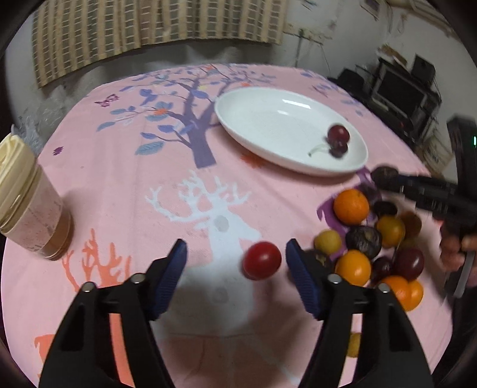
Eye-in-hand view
What gripper opening do I need for the round red tomato at (262, 260) (centimetres)?
=> 3.2 centimeters
Which is closer: the dark wrinkled fruit at (365, 239), the shallow white oval dish at (279, 124)?
=> the dark wrinkled fruit
What's the z-distance of the round red tomato at (262, 260) from the camera (centimetres)?
=> 13.0 centimeters
